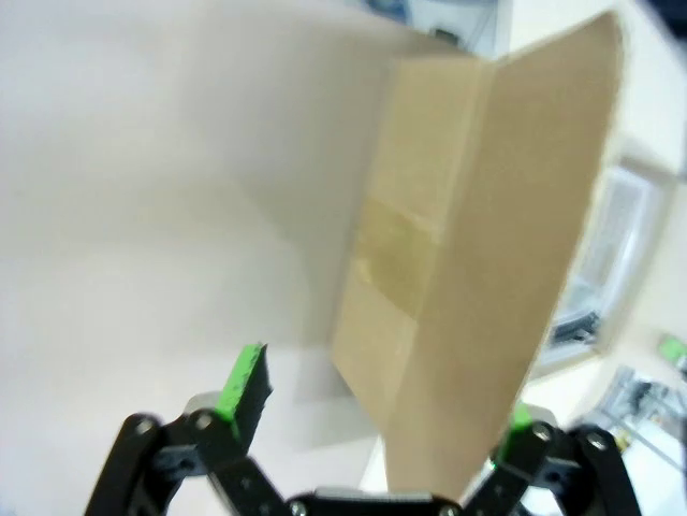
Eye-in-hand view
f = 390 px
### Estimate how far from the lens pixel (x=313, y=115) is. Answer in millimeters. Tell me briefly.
Pixel (x=313, y=115) lies at roughly 253 millimeters from the camera.

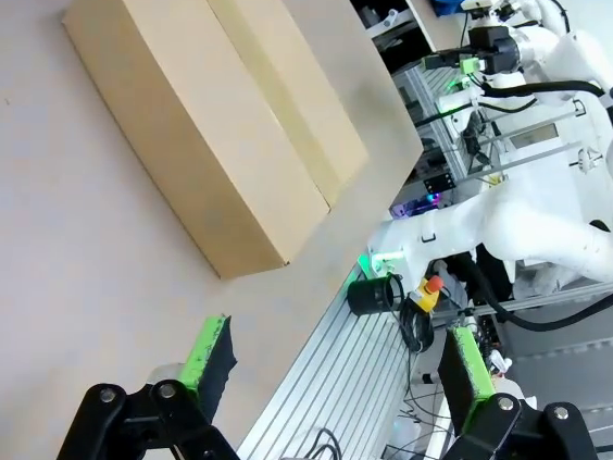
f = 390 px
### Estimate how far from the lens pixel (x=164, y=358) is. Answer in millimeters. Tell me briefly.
Pixel (x=164, y=358) lies at roughly 357 millimeters from the camera.

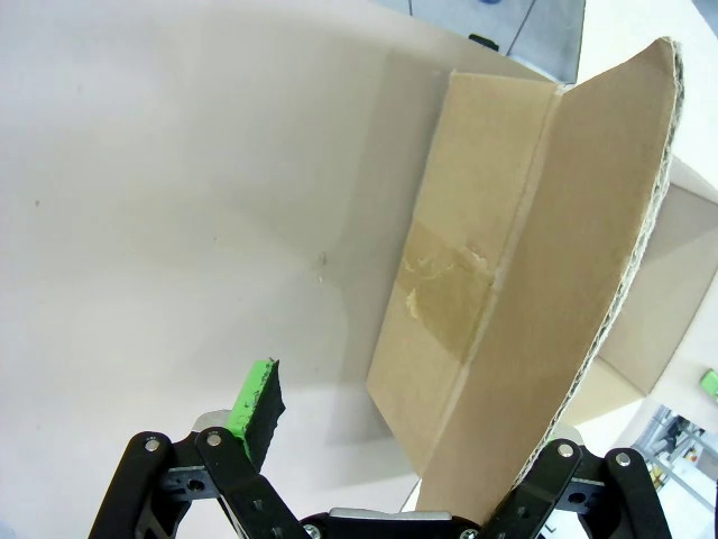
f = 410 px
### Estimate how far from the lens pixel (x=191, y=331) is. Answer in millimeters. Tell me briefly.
Pixel (x=191, y=331) lies at roughly 255 millimeters from the camera.

